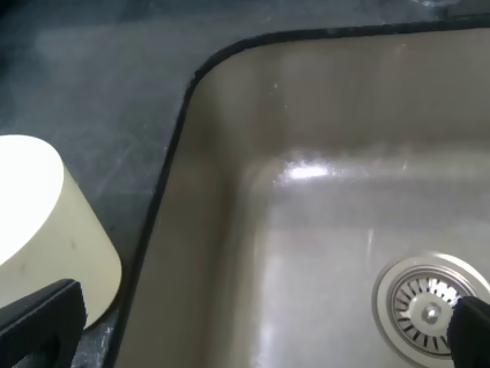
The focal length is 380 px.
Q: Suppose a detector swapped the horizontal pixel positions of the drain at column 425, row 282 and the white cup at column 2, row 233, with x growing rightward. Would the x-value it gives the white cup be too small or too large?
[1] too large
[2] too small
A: [1]
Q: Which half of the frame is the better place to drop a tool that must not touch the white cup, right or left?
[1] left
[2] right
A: [2]
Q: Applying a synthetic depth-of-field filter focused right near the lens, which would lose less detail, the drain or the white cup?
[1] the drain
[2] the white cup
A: [2]
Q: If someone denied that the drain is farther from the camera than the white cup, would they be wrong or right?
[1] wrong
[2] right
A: [1]
